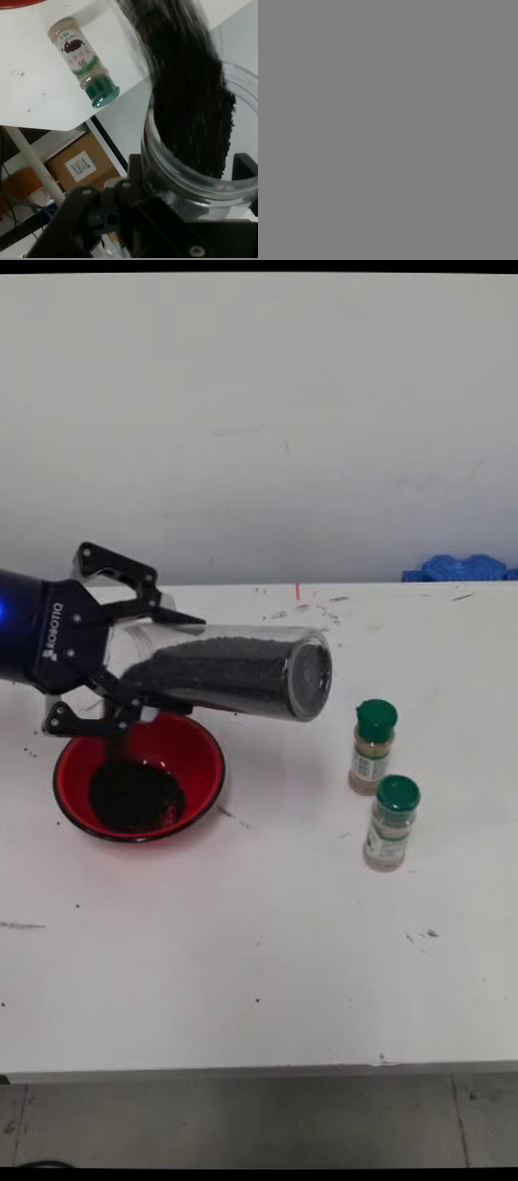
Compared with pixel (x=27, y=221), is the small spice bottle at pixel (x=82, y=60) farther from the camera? Nope
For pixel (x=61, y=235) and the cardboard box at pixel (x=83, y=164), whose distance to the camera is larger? cardboard box at pixel (x=83, y=164)
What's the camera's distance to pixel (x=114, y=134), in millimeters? 1057
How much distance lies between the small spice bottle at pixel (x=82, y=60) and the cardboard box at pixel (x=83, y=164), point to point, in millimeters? 1017
